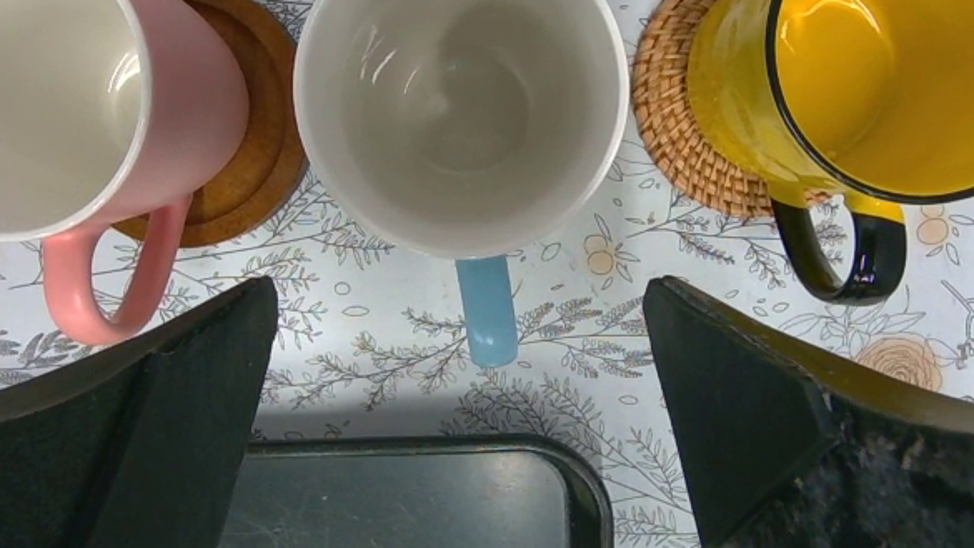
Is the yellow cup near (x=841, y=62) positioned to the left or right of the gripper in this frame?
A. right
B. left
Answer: A.
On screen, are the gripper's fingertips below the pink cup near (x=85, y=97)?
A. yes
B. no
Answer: A.
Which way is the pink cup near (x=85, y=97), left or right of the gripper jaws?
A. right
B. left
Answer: B.
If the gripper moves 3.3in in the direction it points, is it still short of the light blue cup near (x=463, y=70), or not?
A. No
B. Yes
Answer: B.
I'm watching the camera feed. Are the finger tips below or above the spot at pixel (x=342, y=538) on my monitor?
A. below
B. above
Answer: B.
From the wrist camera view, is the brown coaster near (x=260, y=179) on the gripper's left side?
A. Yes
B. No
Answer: A.
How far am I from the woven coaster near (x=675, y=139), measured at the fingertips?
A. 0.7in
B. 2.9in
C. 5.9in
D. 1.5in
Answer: C.
